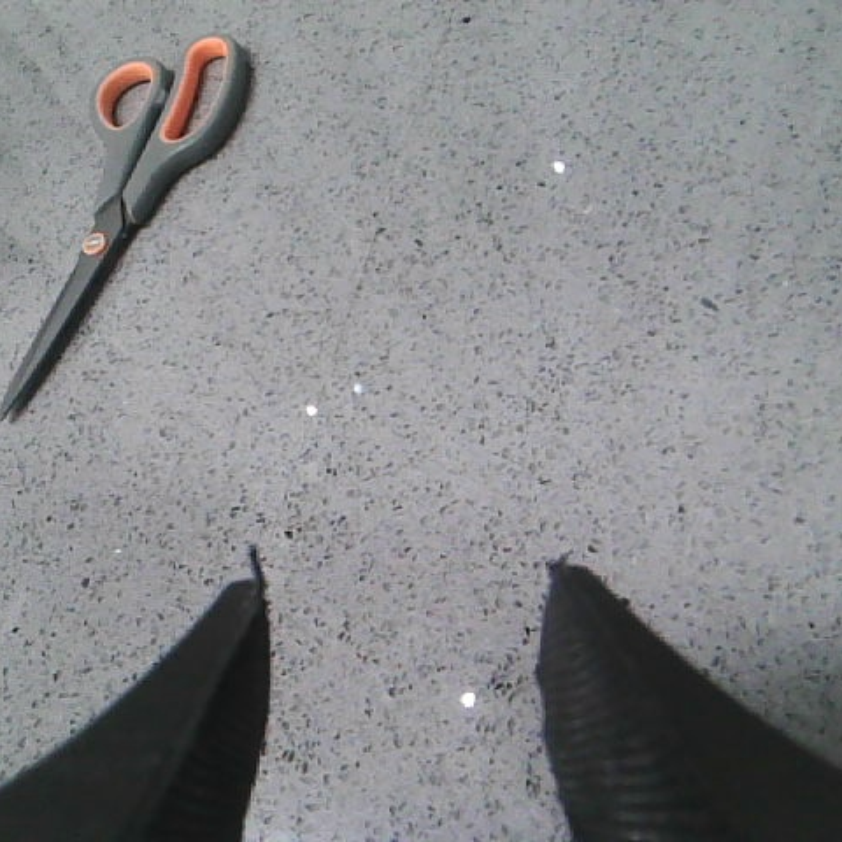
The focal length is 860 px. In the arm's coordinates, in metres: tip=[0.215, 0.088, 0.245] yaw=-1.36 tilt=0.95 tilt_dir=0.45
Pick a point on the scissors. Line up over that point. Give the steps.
Scissors: at (151, 148)
Where the gripper would land: (578, 773)
Gap right in the image ≈ -0.147 m
Gap up in the image ≈ 0.259 m
Image right, in the arm's axes = (cos(yaw), sin(yaw)) = (cos(-1.36), sin(-1.36)) = (0.209, -0.978)
Image up, in the arm's axes = (-sin(yaw), cos(yaw)) = (0.978, 0.209)
Move = gap right * image right + gap up * image up = -0.147 * (0.209, -0.978) + 0.259 * (0.978, 0.209) = (0.223, 0.198) m
Goal = tip + move = (0.215, 0.088) + (0.223, 0.198) = (0.438, 0.286) m
Distance to move = sqrt(0.223^2 + 0.198^2) = 0.298 m
Lined up before the move (within 0.02 m)? 0.298 >= 0.02, so no
